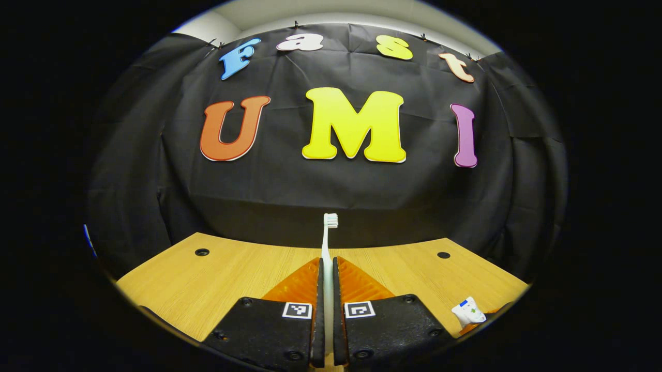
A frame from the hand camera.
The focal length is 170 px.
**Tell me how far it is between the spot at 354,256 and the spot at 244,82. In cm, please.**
Around 83.5 centimeters.

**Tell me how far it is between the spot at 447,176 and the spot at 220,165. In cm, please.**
Around 81.1 centimeters.

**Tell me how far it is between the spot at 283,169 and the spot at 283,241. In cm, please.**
Around 26.4 centimeters.

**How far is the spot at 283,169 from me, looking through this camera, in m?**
Around 0.482 meters.

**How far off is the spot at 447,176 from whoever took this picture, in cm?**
Around 49.6 centimeters.

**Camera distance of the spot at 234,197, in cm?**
Around 47.5 centimeters.

